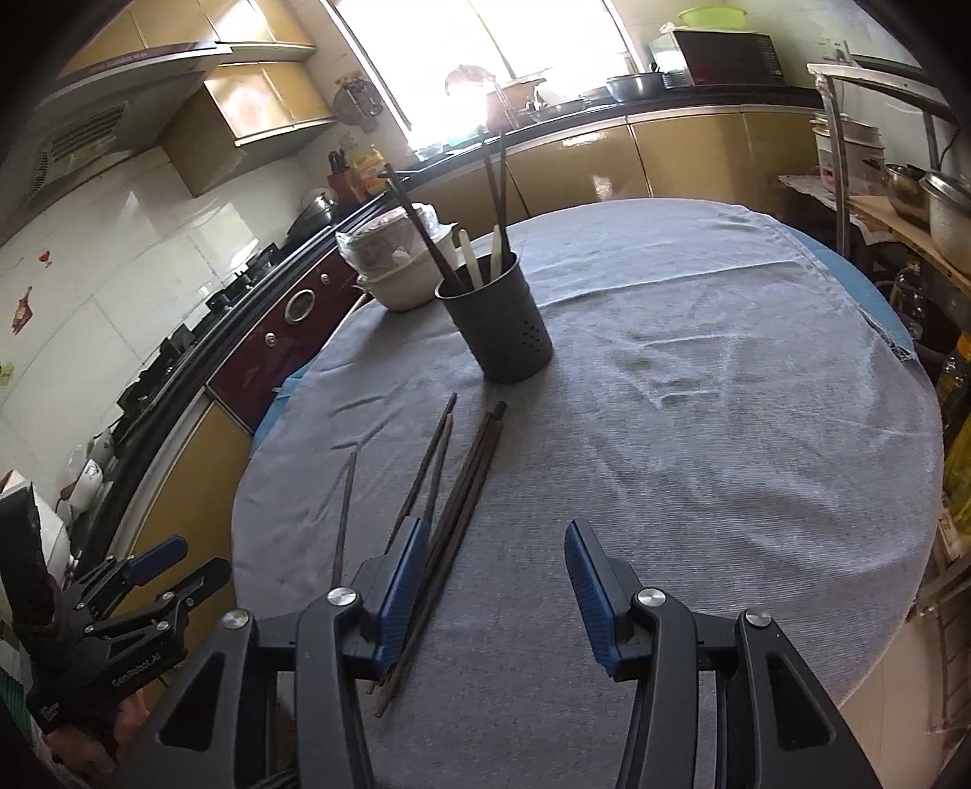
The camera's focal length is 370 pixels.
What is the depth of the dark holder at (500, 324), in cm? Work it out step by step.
Real span: about 7.0 cm
Opposite edges: (464, 338), (537, 308)
Apparent span = sqrt((537 - 464)^2 + (338 - 308)^2) = 79 px
Distance = focal length * real span / apparent span = 370 * 7.0 / 79 = 32.8 cm
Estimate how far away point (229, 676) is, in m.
0.047
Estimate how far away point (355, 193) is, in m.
1.423
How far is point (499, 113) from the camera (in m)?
1.168
